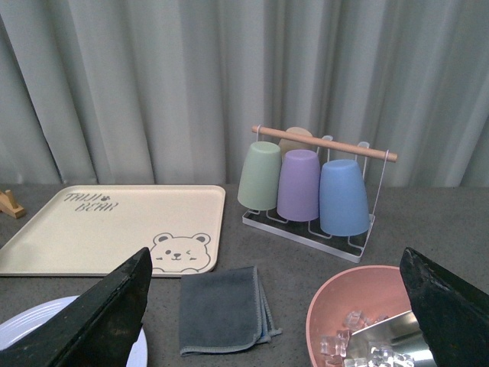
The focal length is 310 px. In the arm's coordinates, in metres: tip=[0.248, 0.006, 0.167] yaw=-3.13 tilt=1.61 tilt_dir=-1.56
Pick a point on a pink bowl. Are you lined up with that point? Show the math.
Pink bowl: pixel (328, 306)
Where the gripper would land if lowered vertically: below the picture
Error right in the picture ≈ 0.085 m
Error up in the picture ≈ 0.178 m
Picture right, in the arm's axes = (cos(yaw), sin(yaw)) = (cos(-3.13), sin(-3.13)) = (-1.000, -0.012)
Picture up, in the arm's axes = (-sin(yaw), cos(yaw)) = (0.012, -1.000)
Move = error right × picture right + error up × picture up = 0.085 × (-1.000, -0.012) + 0.178 × (0.012, -1.000) = (-0.083, -0.179) m
Target = tip + move = (0.248, 0.006) + (-0.083, -0.179) = (0.165, -0.173) m
Length of the move = √((-0.083)² + (-0.179)²) = 0.197 m
Lined up (within 0.02 m)? 0.197 ≥ 0.02, so no
